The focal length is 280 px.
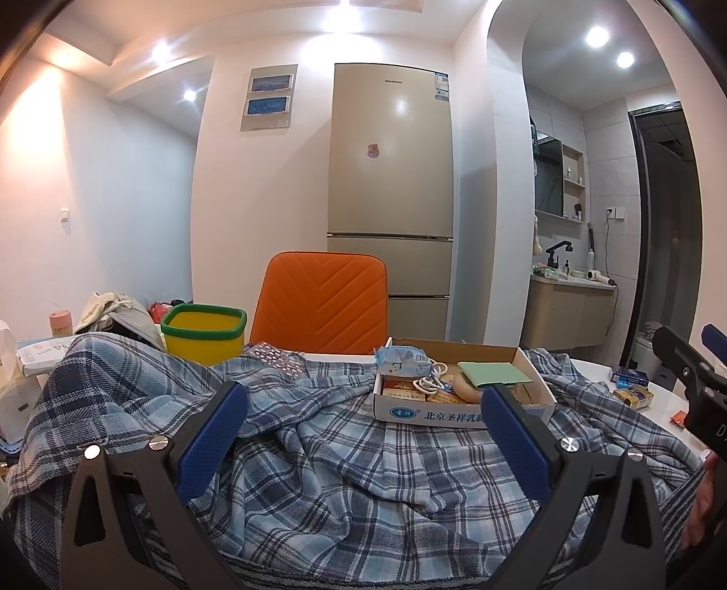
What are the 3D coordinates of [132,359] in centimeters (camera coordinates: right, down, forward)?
(-15.2, 3.8, 13.6)

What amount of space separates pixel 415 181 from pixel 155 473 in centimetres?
115.2

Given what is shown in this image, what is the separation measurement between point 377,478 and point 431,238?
100.2cm

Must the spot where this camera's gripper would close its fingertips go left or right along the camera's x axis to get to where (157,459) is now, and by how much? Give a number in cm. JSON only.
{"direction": "left", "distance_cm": 5.7}

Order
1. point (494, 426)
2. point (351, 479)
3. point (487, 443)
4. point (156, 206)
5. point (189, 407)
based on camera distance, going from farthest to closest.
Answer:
point (156, 206) → point (487, 443) → point (351, 479) → point (189, 407) → point (494, 426)

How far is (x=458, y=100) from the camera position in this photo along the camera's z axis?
1379mm

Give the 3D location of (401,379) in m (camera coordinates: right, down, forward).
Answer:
(0.055, 0.107, 0.376)

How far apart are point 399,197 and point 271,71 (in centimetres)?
131.5

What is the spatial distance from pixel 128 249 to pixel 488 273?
121.93 inches

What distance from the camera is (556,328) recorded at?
1.295m

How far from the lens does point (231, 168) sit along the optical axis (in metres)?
1.417

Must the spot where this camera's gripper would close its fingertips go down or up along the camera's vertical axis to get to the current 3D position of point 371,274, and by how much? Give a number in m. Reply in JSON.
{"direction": "up", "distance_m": 0.105}

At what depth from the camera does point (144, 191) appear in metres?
2.116

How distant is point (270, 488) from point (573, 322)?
1715mm

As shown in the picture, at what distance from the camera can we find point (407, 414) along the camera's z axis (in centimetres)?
31.0

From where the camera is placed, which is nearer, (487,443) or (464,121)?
(487,443)

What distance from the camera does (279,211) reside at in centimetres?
150.4

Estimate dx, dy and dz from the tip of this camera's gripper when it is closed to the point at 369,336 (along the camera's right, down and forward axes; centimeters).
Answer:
(1.8, 4.8, 54.9)

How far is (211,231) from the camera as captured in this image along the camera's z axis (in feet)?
4.914

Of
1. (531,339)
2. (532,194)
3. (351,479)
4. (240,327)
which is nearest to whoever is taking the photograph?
(351,479)

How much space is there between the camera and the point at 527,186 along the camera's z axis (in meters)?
1.124

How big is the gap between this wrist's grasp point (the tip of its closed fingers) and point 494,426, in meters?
0.066

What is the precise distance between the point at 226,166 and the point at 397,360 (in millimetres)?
1643

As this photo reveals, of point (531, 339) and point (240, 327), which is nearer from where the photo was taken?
point (240, 327)

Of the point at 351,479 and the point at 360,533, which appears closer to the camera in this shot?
the point at 360,533

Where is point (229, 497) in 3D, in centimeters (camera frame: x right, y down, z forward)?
(-11.3, 16.5, 17.4)

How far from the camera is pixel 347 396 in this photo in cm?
37.1
